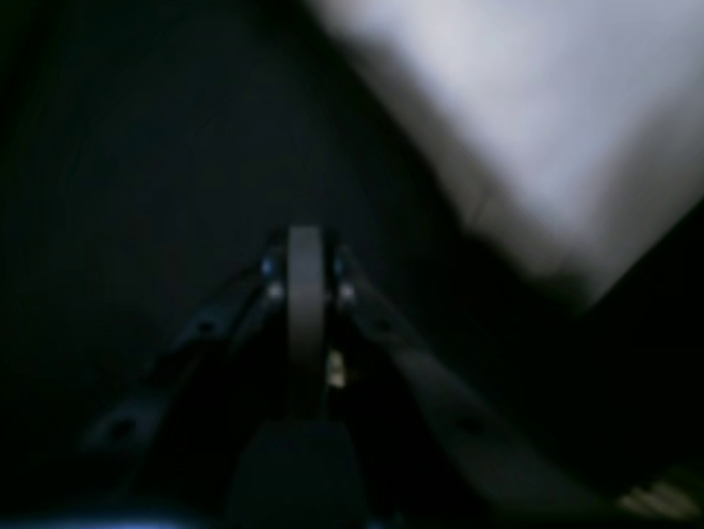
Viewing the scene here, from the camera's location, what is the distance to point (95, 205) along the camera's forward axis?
17.9 centimetres

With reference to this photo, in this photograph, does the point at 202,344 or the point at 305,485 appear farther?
the point at 305,485

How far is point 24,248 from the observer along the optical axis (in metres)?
0.178

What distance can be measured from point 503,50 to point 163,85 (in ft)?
0.443

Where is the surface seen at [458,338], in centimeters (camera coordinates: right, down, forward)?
(4.2, 2.9, 18.1)

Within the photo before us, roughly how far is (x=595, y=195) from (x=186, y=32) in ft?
0.569

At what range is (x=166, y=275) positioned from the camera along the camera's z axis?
7.06 inches

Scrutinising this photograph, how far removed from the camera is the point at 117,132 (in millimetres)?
179

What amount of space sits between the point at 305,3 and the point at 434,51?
0.178 ft

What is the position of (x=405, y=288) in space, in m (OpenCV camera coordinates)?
(0.021, 0.010, 0.181)

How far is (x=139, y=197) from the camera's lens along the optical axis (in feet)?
0.588

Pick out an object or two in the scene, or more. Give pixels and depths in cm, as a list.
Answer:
- T-shirt (549, 102): 18.0 cm

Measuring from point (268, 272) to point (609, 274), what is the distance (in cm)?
14.1

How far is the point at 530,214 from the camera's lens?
180 millimetres

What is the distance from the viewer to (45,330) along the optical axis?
178mm

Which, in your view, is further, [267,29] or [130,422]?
[267,29]

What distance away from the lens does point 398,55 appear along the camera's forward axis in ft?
0.587
